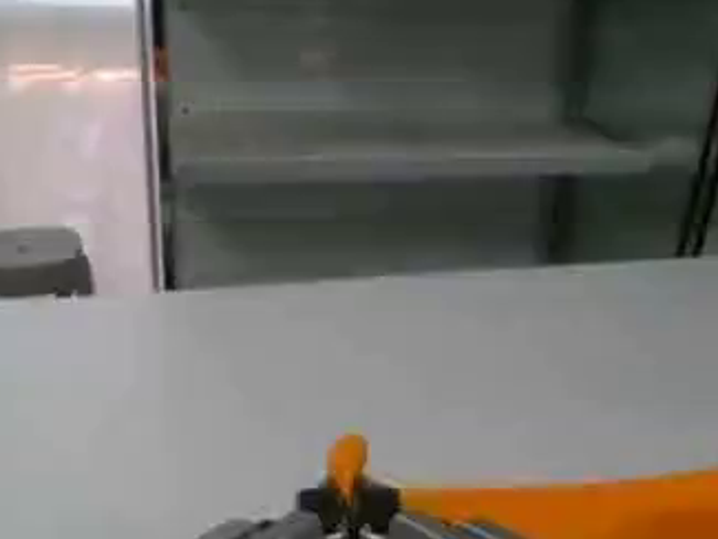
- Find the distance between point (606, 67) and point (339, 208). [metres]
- I'd say 0.629 metres.
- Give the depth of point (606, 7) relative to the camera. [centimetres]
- The depth is 158.2 centimetres.
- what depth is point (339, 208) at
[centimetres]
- The depth is 163.5 centimetres.
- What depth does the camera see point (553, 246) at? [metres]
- Looks like 1.804 metres.
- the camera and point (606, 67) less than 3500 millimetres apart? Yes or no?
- Yes.
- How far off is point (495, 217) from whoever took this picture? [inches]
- 69.1 inches.
